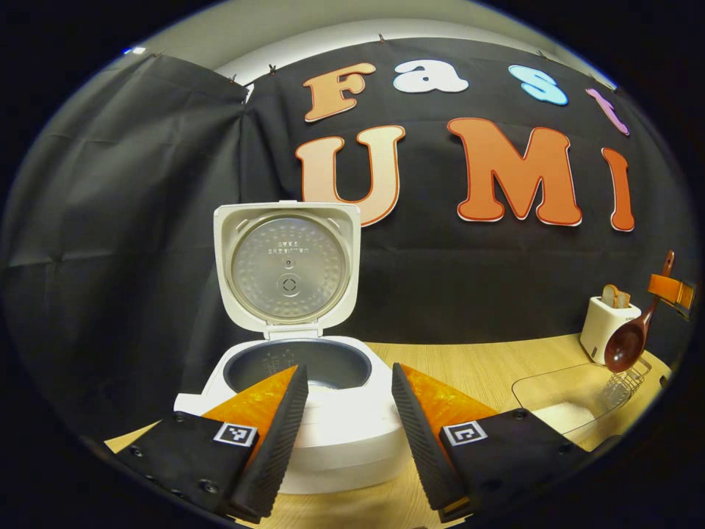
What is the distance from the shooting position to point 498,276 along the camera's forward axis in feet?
1.711

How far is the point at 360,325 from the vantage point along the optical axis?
68.6cm

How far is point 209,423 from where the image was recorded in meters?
0.059

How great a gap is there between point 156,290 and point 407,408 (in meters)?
0.722

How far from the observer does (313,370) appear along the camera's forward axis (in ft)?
1.312

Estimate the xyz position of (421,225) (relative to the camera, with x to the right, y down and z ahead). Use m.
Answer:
(0.167, -0.107, 0.540)

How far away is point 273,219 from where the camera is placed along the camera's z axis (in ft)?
1.152

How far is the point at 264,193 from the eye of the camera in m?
0.786

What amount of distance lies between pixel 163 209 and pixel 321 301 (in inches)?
23.36

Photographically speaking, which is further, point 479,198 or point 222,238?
point 479,198

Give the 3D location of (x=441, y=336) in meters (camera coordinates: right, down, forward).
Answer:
(0.261, 0.235, 0.620)

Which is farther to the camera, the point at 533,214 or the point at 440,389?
the point at 533,214

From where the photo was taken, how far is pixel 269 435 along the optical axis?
6.5 centimetres

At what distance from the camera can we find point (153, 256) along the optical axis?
501 mm

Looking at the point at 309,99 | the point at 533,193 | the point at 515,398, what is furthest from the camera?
the point at 309,99

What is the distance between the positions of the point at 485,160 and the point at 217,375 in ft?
2.313

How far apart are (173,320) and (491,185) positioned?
96.2 centimetres

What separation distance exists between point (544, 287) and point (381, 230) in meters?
0.490

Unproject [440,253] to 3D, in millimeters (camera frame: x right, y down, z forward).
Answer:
(215, -30, 546)

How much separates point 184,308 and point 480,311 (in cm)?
87.0

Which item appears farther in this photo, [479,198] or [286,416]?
[479,198]

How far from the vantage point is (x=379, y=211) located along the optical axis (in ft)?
1.845

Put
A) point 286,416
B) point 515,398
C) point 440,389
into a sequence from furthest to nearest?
point 515,398, point 440,389, point 286,416
